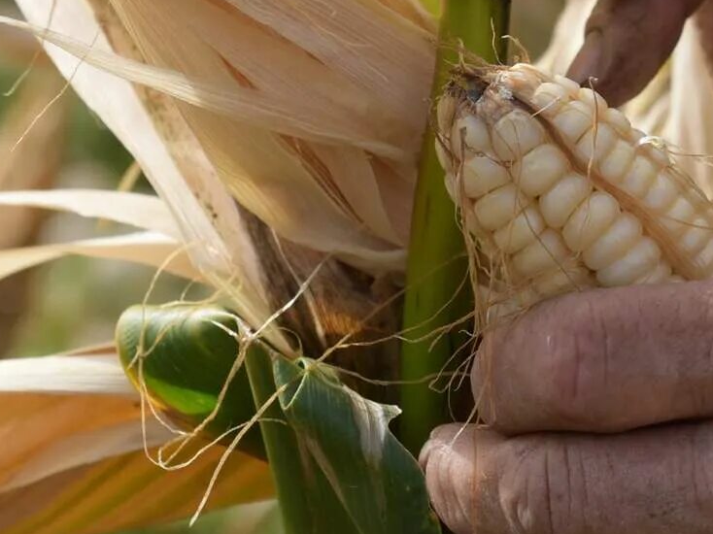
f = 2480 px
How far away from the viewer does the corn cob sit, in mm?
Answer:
414 mm.
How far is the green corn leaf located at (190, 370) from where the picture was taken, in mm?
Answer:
454 mm.
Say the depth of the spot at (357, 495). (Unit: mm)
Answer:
424 mm.
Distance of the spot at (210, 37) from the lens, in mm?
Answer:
440 mm.
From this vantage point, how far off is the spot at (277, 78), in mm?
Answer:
444 mm.
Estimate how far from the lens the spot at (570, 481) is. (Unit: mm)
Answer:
414 mm.
